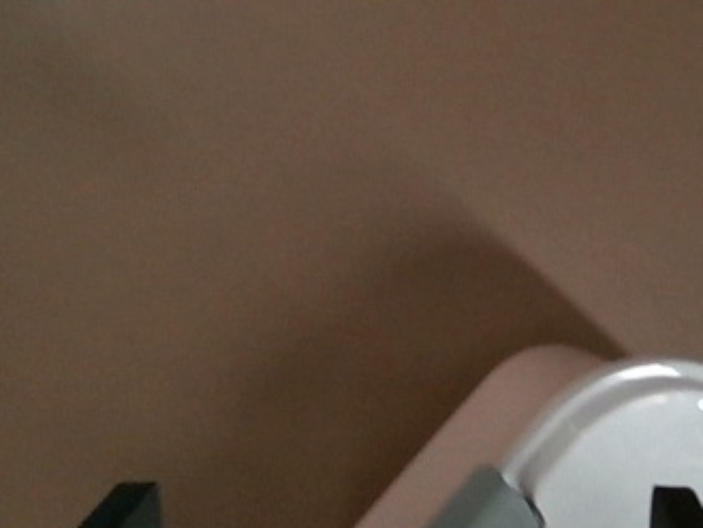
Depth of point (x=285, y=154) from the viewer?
Approximately 41.9 centimeters.
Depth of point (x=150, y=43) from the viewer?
Approximately 40.6 centimeters.
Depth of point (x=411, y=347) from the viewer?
Approximately 43.9 centimeters.
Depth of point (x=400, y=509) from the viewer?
Approximately 39.4 centimeters.
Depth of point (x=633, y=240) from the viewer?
Approximately 44.3 centimeters.
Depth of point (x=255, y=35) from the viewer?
Approximately 41.0 centimeters.
